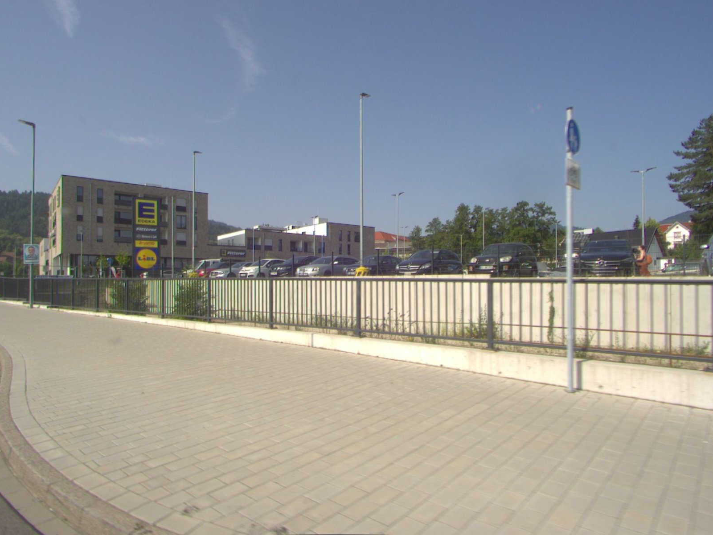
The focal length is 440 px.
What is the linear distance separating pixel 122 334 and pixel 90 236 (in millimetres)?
71878

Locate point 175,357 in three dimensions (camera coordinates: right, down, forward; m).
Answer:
(-3.13, 1.49, 7.38)

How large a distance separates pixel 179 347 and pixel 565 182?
7.00 metres

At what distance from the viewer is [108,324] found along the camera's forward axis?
11997 mm

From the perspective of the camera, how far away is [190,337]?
9664mm

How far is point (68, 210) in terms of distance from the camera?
2699 inches

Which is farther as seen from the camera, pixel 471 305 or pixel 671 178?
pixel 671 178

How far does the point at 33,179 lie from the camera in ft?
62.3

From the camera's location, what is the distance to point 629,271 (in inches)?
519

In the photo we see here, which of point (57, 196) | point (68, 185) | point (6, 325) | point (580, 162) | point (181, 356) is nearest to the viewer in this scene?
point (580, 162)

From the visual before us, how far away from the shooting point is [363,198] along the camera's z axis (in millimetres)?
19613

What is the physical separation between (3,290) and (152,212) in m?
19.1

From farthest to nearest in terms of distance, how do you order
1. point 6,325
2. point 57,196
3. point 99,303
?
point 57,196 > point 99,303 > point 6,325

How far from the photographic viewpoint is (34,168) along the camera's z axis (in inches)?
751

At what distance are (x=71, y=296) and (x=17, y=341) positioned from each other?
9.27 m

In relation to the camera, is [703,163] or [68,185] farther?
[68,185]

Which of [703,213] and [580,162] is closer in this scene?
[580,162]

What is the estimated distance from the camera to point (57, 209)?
75.6 metres

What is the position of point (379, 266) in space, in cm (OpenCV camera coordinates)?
(93, -3, 1848)

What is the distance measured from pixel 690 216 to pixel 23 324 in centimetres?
7925

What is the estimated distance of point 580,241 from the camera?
1390cm

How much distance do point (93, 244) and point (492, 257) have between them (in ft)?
241

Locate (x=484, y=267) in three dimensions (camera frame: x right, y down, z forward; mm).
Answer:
(4815, -3, 16878)
